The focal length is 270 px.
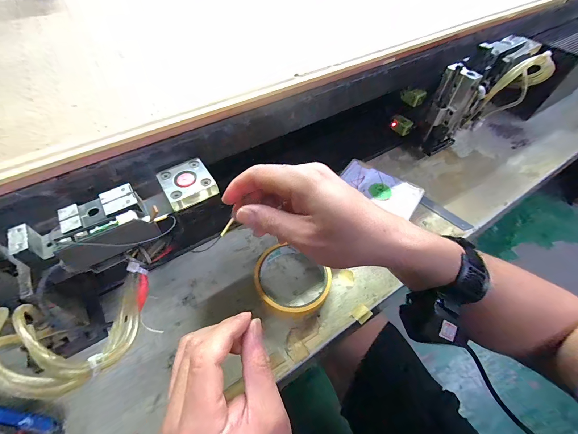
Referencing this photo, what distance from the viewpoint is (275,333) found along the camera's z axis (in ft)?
0.978

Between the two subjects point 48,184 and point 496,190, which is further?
point 496,190

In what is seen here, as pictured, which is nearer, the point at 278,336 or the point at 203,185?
the point at 203,185

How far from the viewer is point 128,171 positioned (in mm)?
230

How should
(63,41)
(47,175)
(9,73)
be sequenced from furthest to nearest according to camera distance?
(63,41) → (9,73) → (47,175)

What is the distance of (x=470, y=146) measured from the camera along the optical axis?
0.492 metres

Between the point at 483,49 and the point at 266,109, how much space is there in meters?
0.299

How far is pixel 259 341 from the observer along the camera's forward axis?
21.2cm

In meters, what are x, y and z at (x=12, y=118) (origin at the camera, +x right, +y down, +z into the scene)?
(-0.237, -0.084, 0.233)

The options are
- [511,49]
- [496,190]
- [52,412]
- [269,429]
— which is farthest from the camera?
[496,190]

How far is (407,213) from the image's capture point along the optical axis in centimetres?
33.4

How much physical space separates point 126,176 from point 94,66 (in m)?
0.160

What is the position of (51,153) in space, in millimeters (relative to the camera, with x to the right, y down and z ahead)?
(-181, -48, 208)

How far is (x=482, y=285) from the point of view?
24.4 centimetres

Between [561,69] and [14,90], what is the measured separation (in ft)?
2.640

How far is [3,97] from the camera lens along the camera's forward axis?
25.5 centimetres

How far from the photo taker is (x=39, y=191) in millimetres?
206

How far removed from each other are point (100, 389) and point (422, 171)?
503 millimetres

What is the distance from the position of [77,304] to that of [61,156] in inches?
4.96

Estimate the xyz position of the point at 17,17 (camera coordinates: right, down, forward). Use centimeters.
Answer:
(-39.5, -29.0, 39.7)

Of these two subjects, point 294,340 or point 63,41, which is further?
point 63,41

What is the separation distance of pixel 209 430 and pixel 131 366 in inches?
6.18

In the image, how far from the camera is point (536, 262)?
108.9 centimetres
